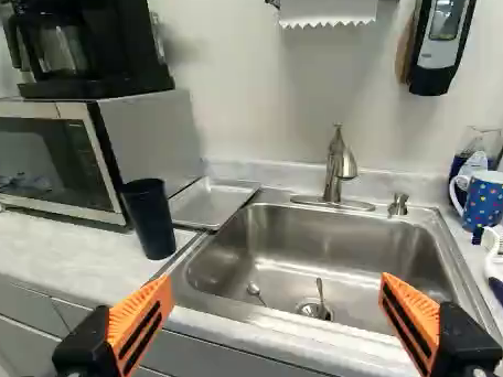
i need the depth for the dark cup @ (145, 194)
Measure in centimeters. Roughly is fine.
About 51cm from the camera.
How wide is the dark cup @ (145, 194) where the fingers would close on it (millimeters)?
Somewhere near 72mm.
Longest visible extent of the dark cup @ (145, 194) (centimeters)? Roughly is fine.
My estimate is 18cm.
